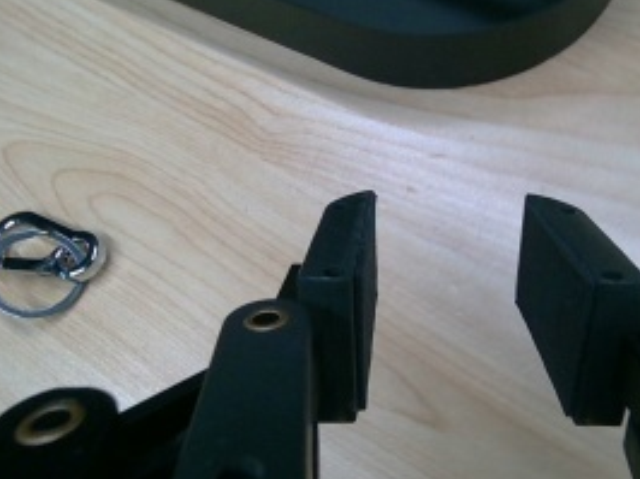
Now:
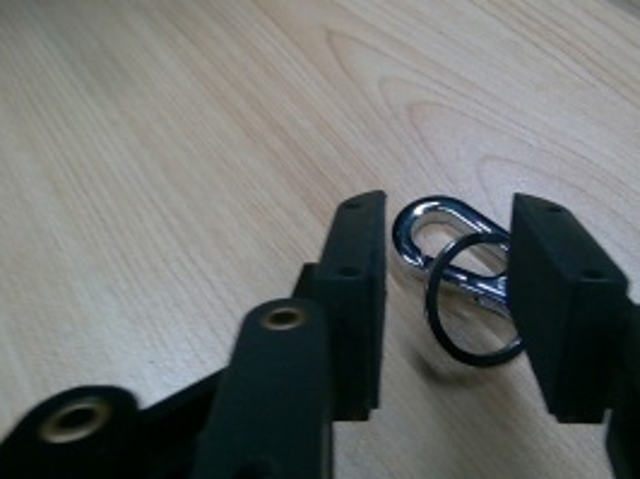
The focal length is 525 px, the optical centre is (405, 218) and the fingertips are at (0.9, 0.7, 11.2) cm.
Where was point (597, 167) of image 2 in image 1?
[132, 156]
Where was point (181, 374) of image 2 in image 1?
out of view
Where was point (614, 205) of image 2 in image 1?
[141, 180]
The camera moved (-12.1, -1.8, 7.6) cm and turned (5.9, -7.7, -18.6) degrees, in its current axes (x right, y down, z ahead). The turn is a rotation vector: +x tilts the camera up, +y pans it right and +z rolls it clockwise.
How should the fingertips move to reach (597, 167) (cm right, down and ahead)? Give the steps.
Same point in image 1: (132, 156)
Lens distortion: small
Without the rotation = (132, 156) rotated by (-5.9, 7.7, 18.6) degrees = (241, 144)
Disparity in x = 241 - 597 = -356 px
Pixels from centre = 241 - 405 = -164 px
Depth = (focal length · move right - pixels from centre · move ahead) / disparity = (525 · (-12.1) - (-164) · 7.6) / (-356) = (-6352.5 - (-1246.4)) / (-356) = -5106.1 / (-356) = 14.3 cm
Right of the camera = (x - centre x) · depth / focal length = (597 - 405) · 14.3 / 525 = 5.2 cm
Down from the camera = (y - centre y) · depth / focal length = (167 - 218) · 14.3 / 525 = -1.4 cm
Offset = (right, down, depth) - fingertips = (5.2, -1.4, 14.3) - (0.9, 0.7, 11.2) = (4.3, -2.1, 3.1) cm
Between the fingers? no
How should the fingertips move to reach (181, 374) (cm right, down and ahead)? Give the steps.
Same point in image 1: out of view, so can't triangulate
Depth by eye ≈ 12.2 cm
Right of the camera = (x - centre x) · depth / focal length = (181 - 405) · 12.2 / 525 = -5.2 cm
Down from the camera = (y - centre y) · depth / focal length = (374 - 218) · 12.2 / 525 = 3.6 cm
Offset = (right, down, depth) - fingertips = (-5.2, 3.6, 12.2) - (0.9, 0.7, 11.2) = (-6.1, 2.9, 1.0) cm
Between the fingers? no
